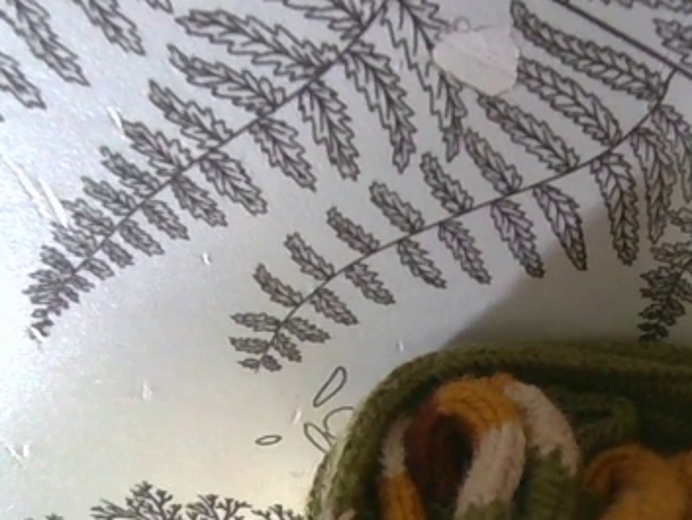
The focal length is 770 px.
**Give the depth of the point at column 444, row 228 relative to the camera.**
3.0 inches

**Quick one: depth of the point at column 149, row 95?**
2.8 inches

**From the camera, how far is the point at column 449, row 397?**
3.1 inches

